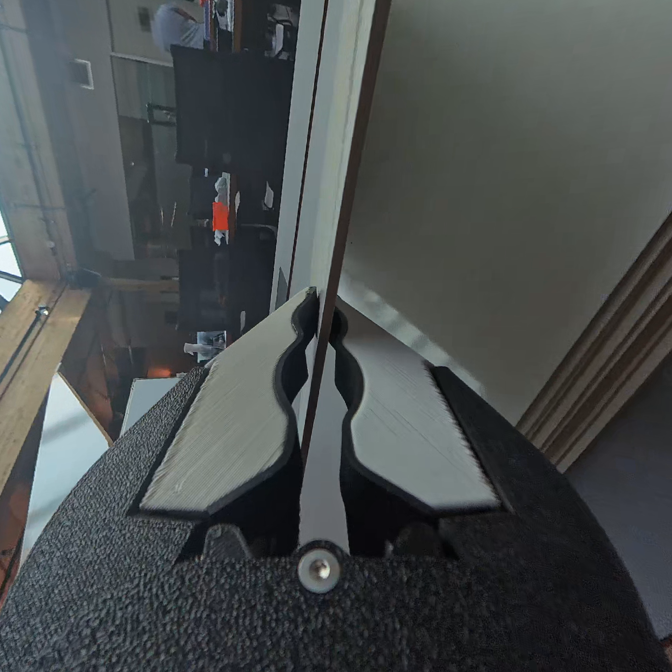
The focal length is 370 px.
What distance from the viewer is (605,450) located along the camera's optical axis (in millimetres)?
146

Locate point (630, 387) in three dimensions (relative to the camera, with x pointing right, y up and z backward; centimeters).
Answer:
(10.2, -1.7, -13.3)

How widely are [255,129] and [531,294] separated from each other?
1748mm

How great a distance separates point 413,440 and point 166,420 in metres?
0.053

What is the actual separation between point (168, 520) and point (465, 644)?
0.047 m

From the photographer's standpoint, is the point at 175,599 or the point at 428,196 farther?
the point at 428,196

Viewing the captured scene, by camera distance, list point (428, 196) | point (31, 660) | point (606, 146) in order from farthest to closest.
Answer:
point (428, 196)
point (606, 146)
point (31, 660)

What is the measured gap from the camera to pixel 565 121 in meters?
0.125

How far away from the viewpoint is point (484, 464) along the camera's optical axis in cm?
7.3

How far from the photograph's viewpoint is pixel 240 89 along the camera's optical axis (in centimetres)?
150.3

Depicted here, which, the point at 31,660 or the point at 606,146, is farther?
the point at 606,146

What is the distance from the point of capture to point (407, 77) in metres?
0.214

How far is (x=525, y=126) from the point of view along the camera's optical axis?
14.1 centimetres

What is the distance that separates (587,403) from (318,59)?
1.788ft

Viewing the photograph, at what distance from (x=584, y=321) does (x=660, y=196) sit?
39 millimetres

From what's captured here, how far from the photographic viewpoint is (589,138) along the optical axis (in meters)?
0.118

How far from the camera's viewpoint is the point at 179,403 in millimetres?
84

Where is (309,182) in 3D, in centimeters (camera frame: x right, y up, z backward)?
(-4.2, 22.8, -54.4)

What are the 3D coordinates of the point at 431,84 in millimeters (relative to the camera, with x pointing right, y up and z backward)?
(49, 132, -195)

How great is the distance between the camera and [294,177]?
63.0cm

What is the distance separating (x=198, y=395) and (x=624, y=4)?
0.520 ft

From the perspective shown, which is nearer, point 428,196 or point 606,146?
point 606,146

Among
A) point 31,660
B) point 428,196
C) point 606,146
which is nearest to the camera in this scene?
point 31,660
